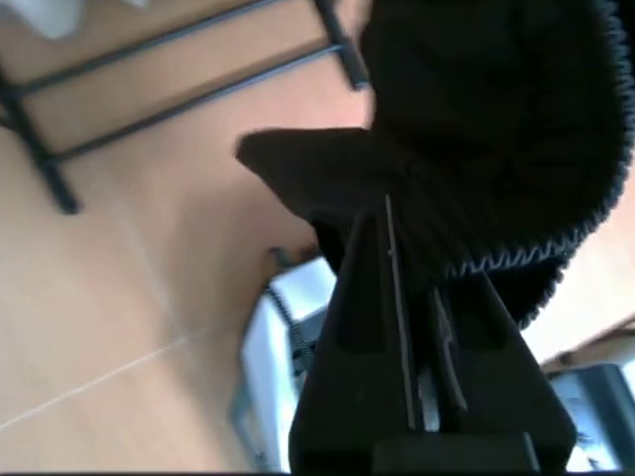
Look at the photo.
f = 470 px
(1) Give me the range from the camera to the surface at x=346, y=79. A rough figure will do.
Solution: 1.17 m
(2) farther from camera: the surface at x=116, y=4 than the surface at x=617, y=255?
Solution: No
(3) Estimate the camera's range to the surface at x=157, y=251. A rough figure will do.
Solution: 1.12 m
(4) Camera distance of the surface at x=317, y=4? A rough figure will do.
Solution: 1.14 m
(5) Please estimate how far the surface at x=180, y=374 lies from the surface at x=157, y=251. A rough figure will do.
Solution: 0.30 m
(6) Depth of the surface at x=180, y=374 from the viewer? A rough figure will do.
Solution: 1.15 m
